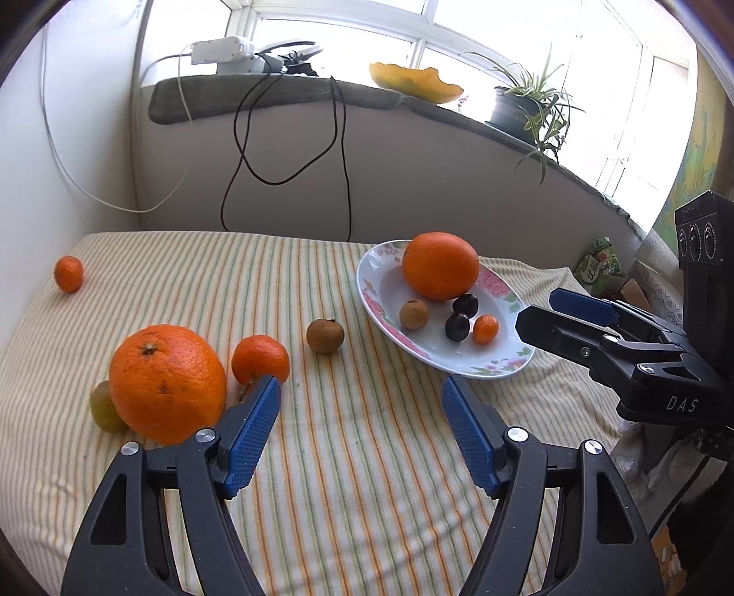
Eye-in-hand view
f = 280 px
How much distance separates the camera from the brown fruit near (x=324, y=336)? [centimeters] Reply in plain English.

The distance between the lens and the brown fruit near (x=324, y=336) is 19.4 cm.

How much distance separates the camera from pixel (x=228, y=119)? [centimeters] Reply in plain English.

The distance between the lens and pixel (x=228, y=119) is 33.2 cm.

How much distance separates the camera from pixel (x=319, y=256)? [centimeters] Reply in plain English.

The distance between the lens and pixel (x=319, y=256) is 29.4 cm.

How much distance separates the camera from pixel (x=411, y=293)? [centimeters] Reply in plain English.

The distance between the lens and pixel (x=411, y=293) is 26.9 cm.

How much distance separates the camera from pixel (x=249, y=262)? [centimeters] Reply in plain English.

The distance between the lens and pixel (x=249, y=262) is 25.9 cm.

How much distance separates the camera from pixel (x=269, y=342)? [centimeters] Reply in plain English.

The distance between the lens and pixel (x=269, y=342) is 16.3 cm.

